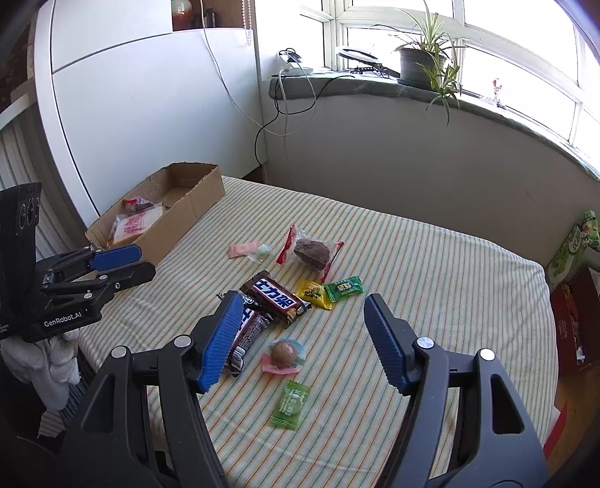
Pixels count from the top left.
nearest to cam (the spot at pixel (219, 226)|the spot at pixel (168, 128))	spot at pixel (219, 226)
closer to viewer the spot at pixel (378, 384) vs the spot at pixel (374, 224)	spot at pixel (378, 384)
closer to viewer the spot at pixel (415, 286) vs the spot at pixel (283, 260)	spot at pixel (415, 286)
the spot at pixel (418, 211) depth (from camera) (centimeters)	64.4
